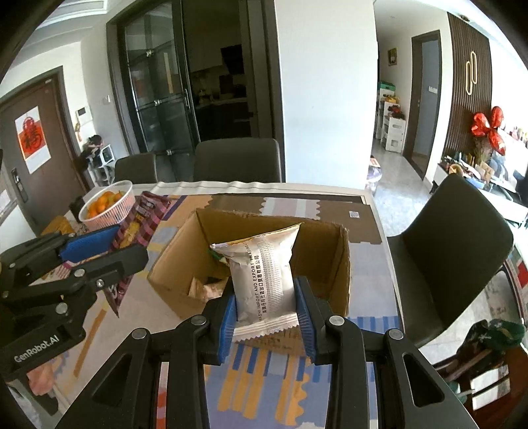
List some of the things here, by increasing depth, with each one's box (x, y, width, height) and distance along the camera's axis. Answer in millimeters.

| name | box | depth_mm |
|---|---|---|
| brown cardboard box | [148, 208, 202, 111] | 304 |
| orange fruit | [96, 199, 11, 15] | 544 |
| dark gray chair | [194, 138, 88, 45] | 766 |
| dark gray chair | [115, 152, 61, 32] | 805 |

